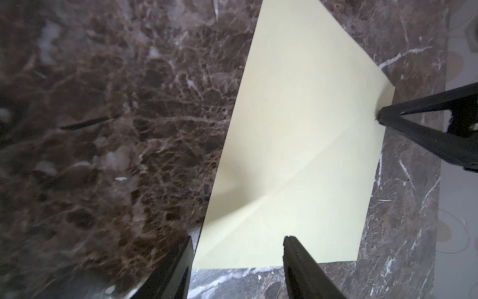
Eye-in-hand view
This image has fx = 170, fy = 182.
Input: Which side would I find the paper at x=296, y=176 on relative to my fingers, left or right?
[A] left
[B] right
Output: B
Input: if the hand moves 0.88 inches straight ahead, does it still fall short of the paper at x=296, y=176
[A] No
[B] Yes
Output: B
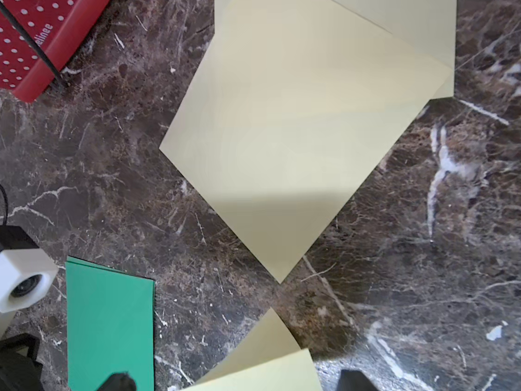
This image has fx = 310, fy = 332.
Input: Which side would I find the green paper at x=109, y=296 on relative to my fingers, left or right?
[A] left
[B] right
Output: A
Input: if the hand moves 4 inches straight ahead, does it still fall short of the green paper at x=109, y=296
[A] No
[B] Yes
Output: B
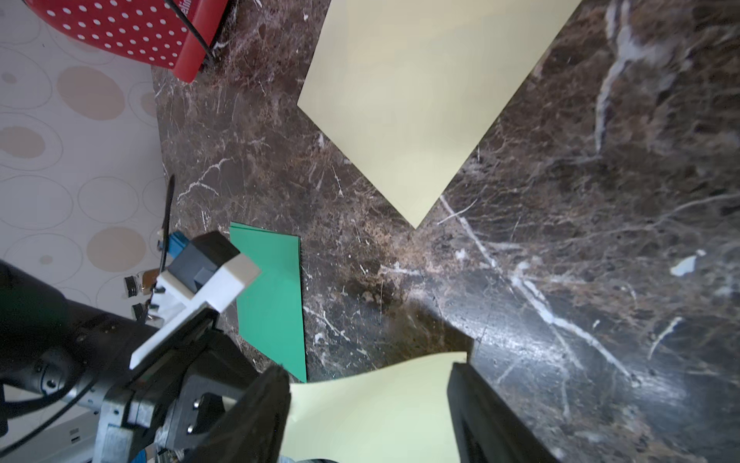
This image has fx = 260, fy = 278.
Input: Which side would I find the green paper at x=268, y=304 on relative to my fingers, left or right?
[A] right
[B] left
Output: B
Input: if the hand moves 4.2 inches straight ahead, does it still fall short of the green paper at x=268, y=304
[A] Yes
[B] No
Output: A
